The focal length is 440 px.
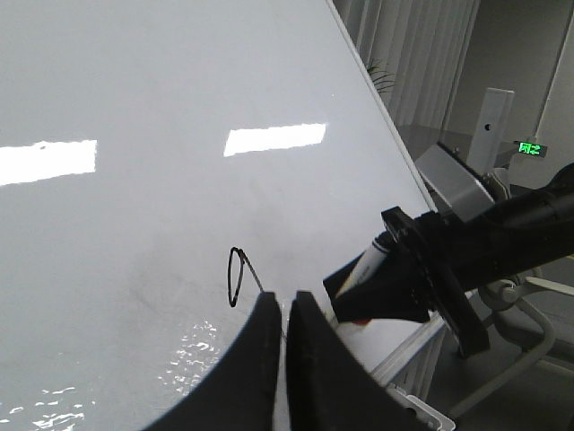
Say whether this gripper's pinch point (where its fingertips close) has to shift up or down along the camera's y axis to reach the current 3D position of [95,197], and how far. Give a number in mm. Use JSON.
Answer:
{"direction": "up", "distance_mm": 33}

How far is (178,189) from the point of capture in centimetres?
37.2

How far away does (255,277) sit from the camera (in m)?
0.40

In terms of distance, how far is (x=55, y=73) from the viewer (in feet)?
1.09

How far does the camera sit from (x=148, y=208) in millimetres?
345

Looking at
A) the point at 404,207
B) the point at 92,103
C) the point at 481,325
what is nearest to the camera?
the point at 481,325

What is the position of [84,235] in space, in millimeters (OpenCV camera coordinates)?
(-137, 26, 301)

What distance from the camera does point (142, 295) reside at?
0.31 meters

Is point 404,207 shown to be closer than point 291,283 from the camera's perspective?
No

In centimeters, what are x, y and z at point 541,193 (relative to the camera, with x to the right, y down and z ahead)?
(19.5, -0.3, 34.3)

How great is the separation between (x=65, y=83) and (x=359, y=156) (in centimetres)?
38.7

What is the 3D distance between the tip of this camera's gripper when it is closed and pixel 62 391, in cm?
21.0

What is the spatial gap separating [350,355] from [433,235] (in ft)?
0.91

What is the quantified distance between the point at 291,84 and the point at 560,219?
1.128 feet

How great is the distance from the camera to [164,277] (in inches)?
13.07

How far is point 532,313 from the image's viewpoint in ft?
4.50

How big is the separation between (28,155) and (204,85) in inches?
7.59

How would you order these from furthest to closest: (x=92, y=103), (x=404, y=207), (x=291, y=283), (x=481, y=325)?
(x=404, y=207) → (x=291, y=283) → (x=92, y=103) → (x=481, y=325)

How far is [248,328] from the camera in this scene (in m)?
0.09

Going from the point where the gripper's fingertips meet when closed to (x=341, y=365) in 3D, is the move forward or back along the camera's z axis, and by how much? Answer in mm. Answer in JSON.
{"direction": "back", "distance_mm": 38}

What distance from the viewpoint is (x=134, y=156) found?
355 millimetres

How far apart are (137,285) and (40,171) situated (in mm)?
100

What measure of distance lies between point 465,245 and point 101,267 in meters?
0.26

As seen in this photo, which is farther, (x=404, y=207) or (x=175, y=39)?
(x=404, y=207)

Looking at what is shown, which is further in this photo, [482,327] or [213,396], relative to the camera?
[482,327]

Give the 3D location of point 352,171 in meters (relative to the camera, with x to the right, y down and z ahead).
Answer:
(0.087, -0.035, 0.588)

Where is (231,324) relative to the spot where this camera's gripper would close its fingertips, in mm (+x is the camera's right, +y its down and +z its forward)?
(-45, 70, 242)
